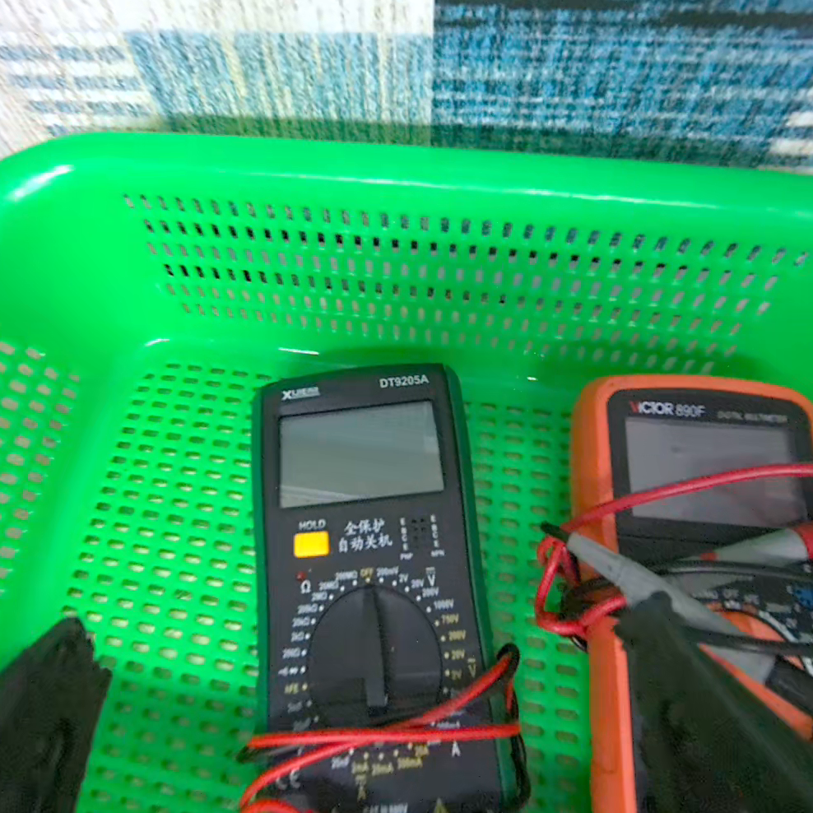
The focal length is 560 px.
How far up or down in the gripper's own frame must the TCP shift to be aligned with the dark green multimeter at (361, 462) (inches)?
The gripper should go 1.9 in down.
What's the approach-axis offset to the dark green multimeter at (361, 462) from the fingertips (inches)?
Around 4.3 in to go.
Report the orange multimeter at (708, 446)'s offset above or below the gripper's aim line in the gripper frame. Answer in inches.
Go 1.2 in down.
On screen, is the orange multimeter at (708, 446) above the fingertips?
Yes.
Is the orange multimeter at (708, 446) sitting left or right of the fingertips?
It's right for the orange multimeter at (708, 446).
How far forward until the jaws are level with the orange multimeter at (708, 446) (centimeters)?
9.6 cm from the fingertips.
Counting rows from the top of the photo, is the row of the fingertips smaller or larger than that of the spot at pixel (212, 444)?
The row number is larger for the fingertips.
